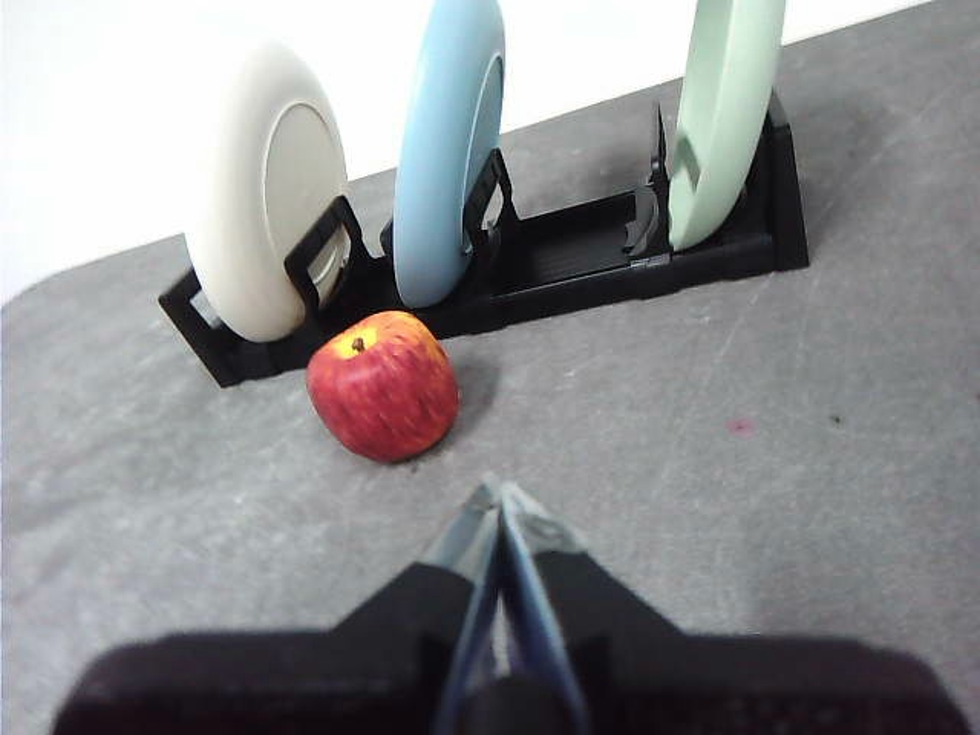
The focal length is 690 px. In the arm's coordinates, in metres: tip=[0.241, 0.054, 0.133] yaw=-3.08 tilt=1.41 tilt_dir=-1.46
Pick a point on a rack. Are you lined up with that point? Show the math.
Rack: at (565, 253)
Spot straight below the gripper: below the image
Offset right in the image ≈ 0.016 m
Offset up in the image ≈ 0.342 m
Image right, in the arm's axes = (cos(yaw), sin(yaw)) = (cos(-3.08), sin(-3.08)) = (-0.998, -0.062)
Image up, in the arm's axes = (-sin(yaw), cos(yaw)) = (0.062, -0.998)
Move = offset right · image right + offset up · image up = 0.016 · (-0.998, -0.062) + 0.342 · (0.062, -0.998) = (0.005, -0.342) m
Target = tip + move = (0.241, 0.054) + (0.005, -0.342) = (0.246, -0.288) m
Length of the move = √(0.005² + (-0.342)²) = 0.342 m
Lined up (within 0.02 m)? 0.342 ≥ 0.02, so no
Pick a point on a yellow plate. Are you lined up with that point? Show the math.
Yellow plate: at (274, 190)
Spot straight below the gripper: below the image
Offset right in the image ≈ -0.140 m
Offset up in the image ≈ 0.312 m
Image right, in the arm's axes = (cos(yaw), sin(yaw)) = (cos(-3.08), sin(-3.08)) = (-0.998, -0.062)
Image up, in the arm's axes = (-sin(yaw), cos(yaw)) = (0.062, -0.998)
Move = offset right · image right + offset up · image up = -0.140 · (-0.998, -0.062) + 0.312 · (0.062, -0.998) = (0.159, -0.303) m
Target = tip + move = (0.241, 0.054) + (0.159, -0.303) = (0.400, -0.249) m
Length of the move = √(0.159² + (-0.303)²) = 0.342 m
Lined up (within 0.02 m)? 0.342 ≥ 0.02, so no
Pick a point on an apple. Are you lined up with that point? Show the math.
Apple: at (383, 386)
Spot straight below the gripper: below the image
Offset right in the image ≈ -0.079 m
Offset up in the image ≈ 0.171 m
Image right, in the arm's axes = (cos(yaw), sin(yaw)) = (cos(-3.08), sin(-3.08)) = (-0.998, -0.062)
Image up, in the arm's axes = (-sin(yaw), cos(yaw)) = (0.062, -0.998)
Move = offset right · image right + offset up · image up = -0.079 · (-0.998, -0.062) + 0.171 · (0.062, -0.998) = (0.089, -0.166) m
Target = tip + move = (0.241, 0.054) + (0.089, -0.166) = (0.330, -0.112) m
Length of the move = √(0.089² + (-0.166)²) = 0.188 m
Lined up (within 0.02 m)? 0.188 ≥ 0.02, so no
